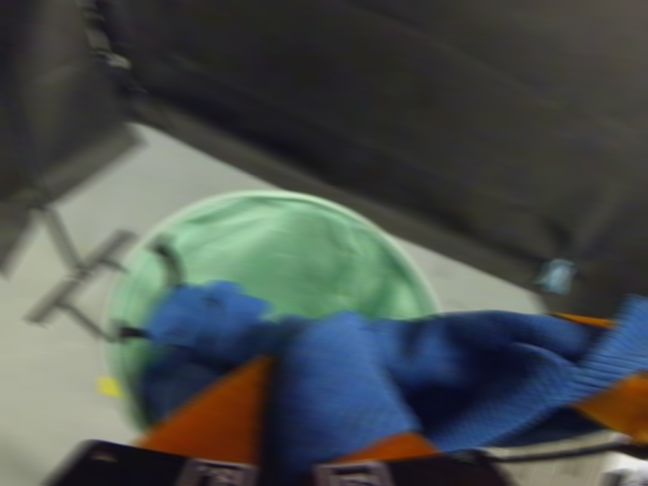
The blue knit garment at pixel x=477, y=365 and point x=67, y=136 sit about 85 cm from each other.
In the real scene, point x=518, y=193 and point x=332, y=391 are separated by 83 cm, point to point.
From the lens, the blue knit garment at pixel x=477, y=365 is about 14 cm away.
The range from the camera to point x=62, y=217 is 66 cm.
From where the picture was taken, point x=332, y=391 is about 11 cm away.
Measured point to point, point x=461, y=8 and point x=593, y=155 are 45 cm apart.
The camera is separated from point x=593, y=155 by 64 cm.
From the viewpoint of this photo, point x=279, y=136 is 80 cm away.
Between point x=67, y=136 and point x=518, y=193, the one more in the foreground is point x=67, y=136.
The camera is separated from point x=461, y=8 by 48 cm.
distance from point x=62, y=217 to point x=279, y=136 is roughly 53 cm
